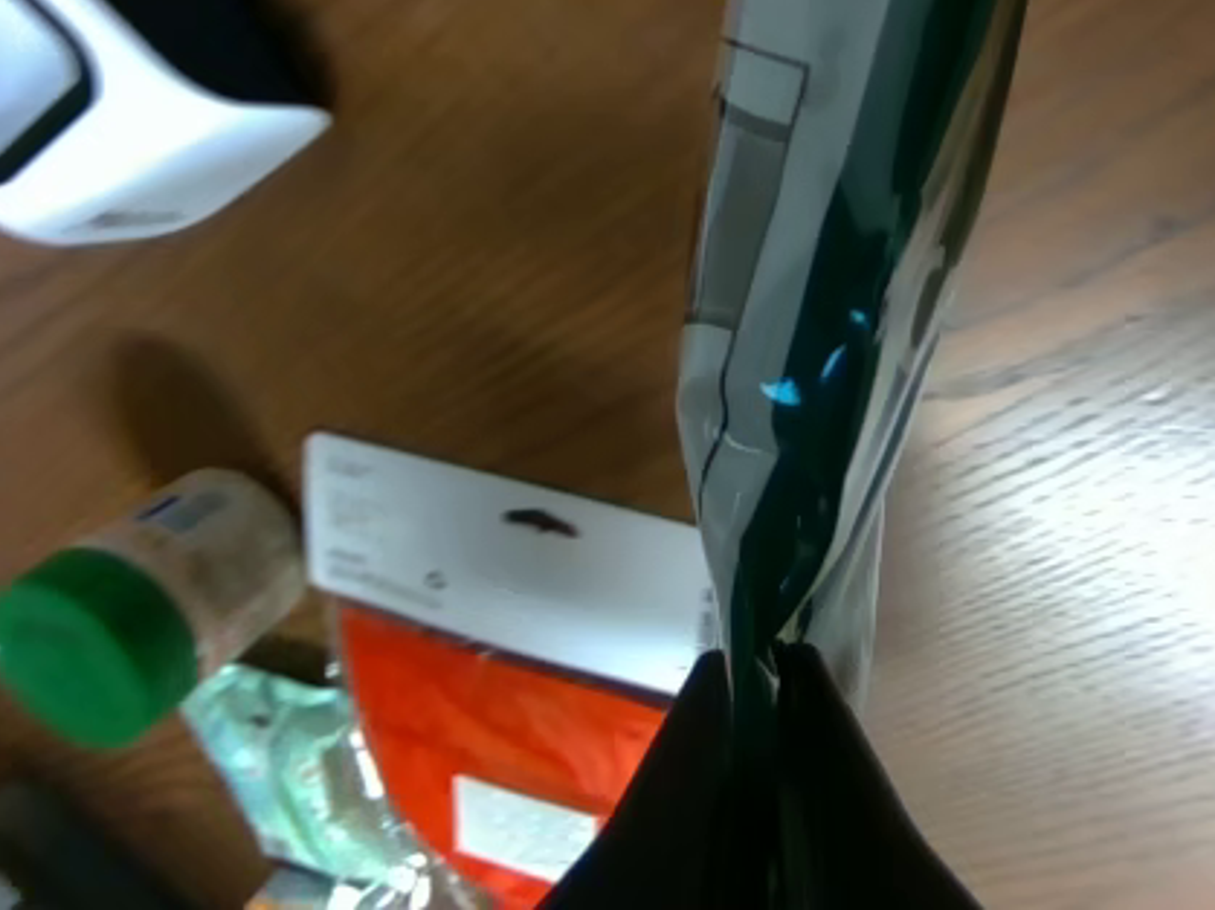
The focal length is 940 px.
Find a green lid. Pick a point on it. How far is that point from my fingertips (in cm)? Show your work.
Where the fingertips would meet: at (743, 729), depth ≈ 9.5 cm
Green lid: at (88, 633), depth ≈ 29.7 cm
Ahead = object depth − fingertip depth = 29.7 − 9.5 = 20.2 cm
Right of the fingertips ≈ -20.9 cm
Down from the fingertips ≈ 4.5 cm
Total distance = √(ahead² + right² + down²) = √(20.2² + (-20.9)² + 4.5²) = 29.4 cm
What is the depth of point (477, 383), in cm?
31.8
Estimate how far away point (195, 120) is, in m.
0.247
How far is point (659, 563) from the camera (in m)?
0.321
